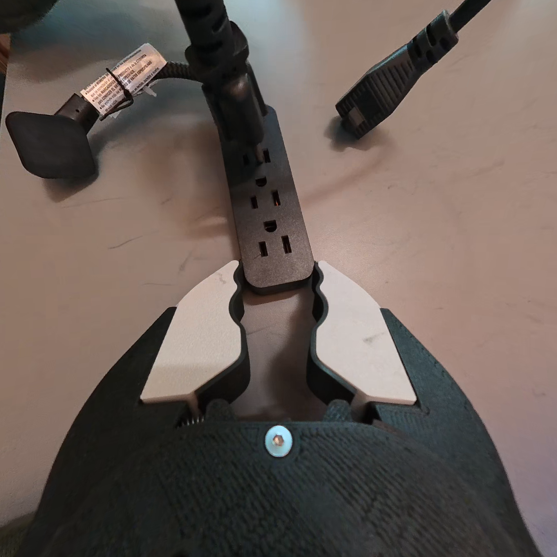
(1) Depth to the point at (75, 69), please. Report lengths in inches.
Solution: about 7.2 in
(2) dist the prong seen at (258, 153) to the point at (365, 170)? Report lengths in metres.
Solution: about 0.079 m
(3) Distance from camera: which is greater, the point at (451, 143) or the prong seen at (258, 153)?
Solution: the point at (451, 143)
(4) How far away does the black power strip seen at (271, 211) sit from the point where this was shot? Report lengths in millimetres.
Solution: about 132 mm
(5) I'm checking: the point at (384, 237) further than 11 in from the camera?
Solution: no
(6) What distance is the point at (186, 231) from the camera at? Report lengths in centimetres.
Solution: about 15.4 cm
